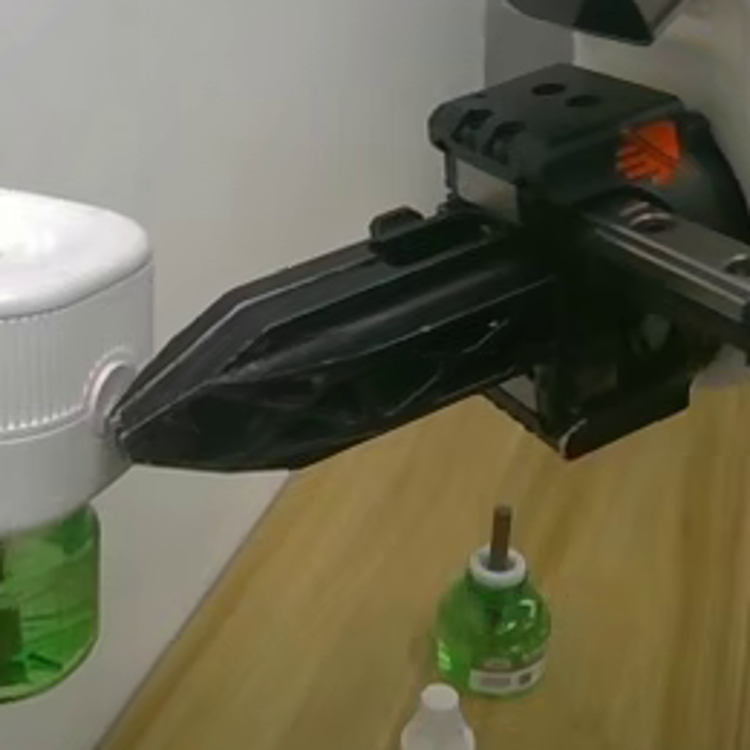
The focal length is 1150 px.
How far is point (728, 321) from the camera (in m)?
0.157
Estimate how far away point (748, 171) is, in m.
0.186
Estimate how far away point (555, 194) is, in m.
0.179
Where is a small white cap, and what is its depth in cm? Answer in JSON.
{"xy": [434, 745], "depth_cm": 38.3}
